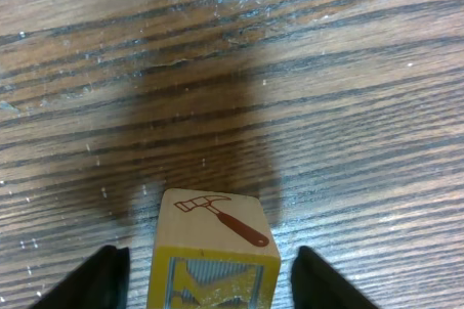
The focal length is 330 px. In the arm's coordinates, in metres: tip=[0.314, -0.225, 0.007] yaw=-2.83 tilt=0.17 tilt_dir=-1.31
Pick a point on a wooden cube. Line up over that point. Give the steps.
Wooden cube: pixel (213, 259)
Spot straight below the gripper: (195, 264)
Error right in the picture: about 0.004 m
Error up in the picture: about 0.012 m
Picture right, in the arm's axes = (cos(yaw), sin(yaw)) = (cos(-2.83), sin(-2.83)) = (-0.952, -0.307)
Picture up, in the arm's axes = (-sin(yaw), cos(yaw)) = (0.307, -0.952)
Move = error right * picture right + error up * picture up = 0.004 * (-0.952, -0.307) + 0.012 * (0.307, -0.952) = (0.000, -0.013) m
New position = tip + move = (0.314, -0.225) + (0.000, -0.013) = (0.314, -0.238) m
Distance to move = sqrt(0.000^2 + (-0.013)^2) = 0.013 m
Lined up already (within 0.02 m)? 0.013 < 0.02, so yes
